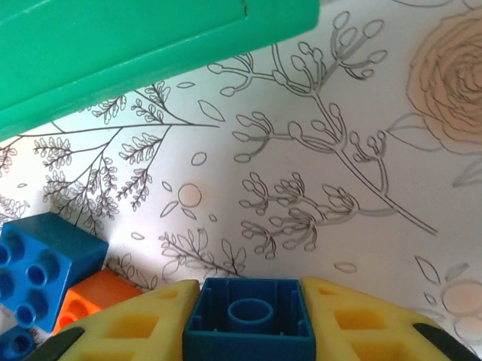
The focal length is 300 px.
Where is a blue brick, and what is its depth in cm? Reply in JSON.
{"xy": [239, 323], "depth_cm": 8.0}
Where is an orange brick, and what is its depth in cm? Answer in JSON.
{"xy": [101, 291], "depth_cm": 10.6}
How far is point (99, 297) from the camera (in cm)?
10.3
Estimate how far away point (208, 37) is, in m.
0.067
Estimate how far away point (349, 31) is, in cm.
8.9
